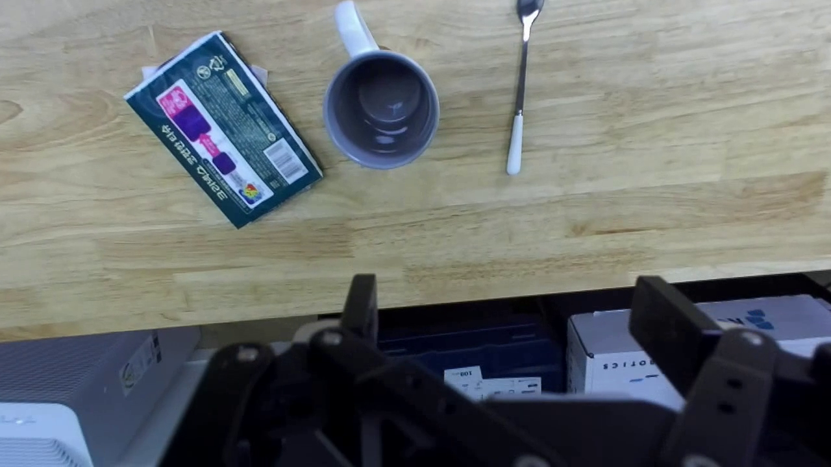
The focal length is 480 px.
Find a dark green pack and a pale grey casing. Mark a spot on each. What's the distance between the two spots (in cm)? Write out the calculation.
Dark green pack: at (224, 129), depth ≈ 44.3 cm
Pale grey casing: at (65, 376), depth ≈ 96.6 cm
Difference in the image plane ≈ 65.8 cm
Depth difference = 96.6 - 44.3 = 52.3 cm
Distance = sqrt(difference in the image plane^2 + depth difference^2) = sqrt(65.8^2 + 52.3^2) = 84.1 cm
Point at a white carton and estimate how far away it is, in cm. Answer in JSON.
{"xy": [609, 354], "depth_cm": 75.7}
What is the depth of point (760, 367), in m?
0.101
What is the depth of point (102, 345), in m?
1.039
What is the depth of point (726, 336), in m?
0.117
